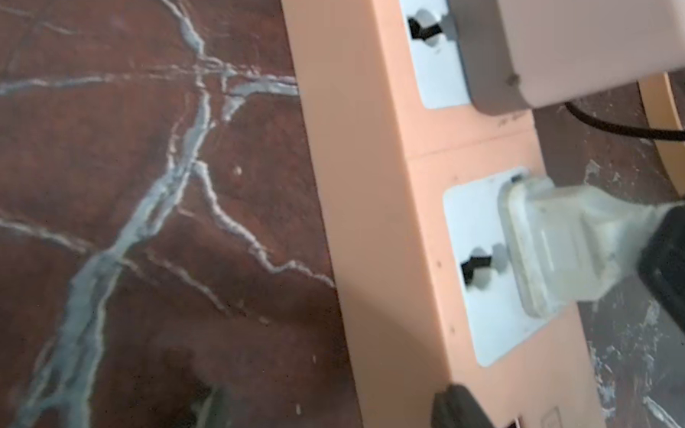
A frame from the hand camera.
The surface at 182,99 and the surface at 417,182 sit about 2 inches from each other.
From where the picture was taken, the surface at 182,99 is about 4 inches away.
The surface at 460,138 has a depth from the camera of 4 inches.
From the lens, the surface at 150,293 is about 4 inches away.
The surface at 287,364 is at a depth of 5 inches.
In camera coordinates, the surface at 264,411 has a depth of 4 inches.
